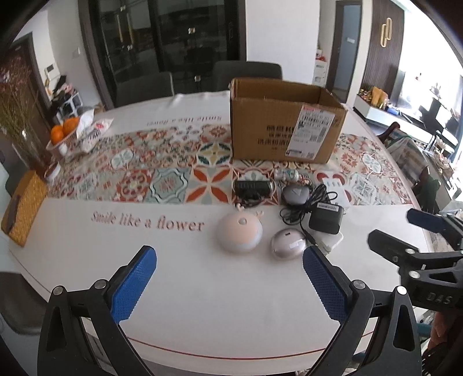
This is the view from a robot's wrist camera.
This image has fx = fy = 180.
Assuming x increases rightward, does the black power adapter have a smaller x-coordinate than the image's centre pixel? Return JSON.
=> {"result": "no"}
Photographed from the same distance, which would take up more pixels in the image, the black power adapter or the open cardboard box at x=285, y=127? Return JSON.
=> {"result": "the open cardboard box"}
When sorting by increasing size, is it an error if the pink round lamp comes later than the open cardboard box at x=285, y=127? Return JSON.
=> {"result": "yes"}
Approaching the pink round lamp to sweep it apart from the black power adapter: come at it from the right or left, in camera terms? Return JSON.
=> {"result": "right"}
